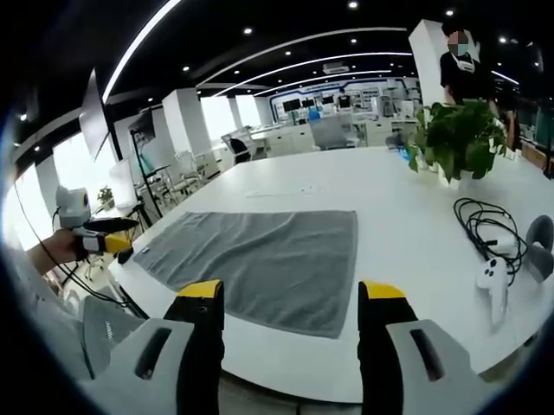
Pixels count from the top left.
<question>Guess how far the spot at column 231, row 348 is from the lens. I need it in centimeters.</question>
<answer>21.0</answer>
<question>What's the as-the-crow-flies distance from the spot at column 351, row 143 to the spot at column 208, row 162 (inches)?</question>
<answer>130.0</answer>
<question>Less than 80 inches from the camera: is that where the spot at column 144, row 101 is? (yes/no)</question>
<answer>No</answer>
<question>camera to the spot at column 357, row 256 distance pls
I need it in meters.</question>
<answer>0.335</answer>
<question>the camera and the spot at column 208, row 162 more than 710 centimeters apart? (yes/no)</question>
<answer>No</answer>
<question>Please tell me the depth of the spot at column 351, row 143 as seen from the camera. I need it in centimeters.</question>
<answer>225.2</answer>
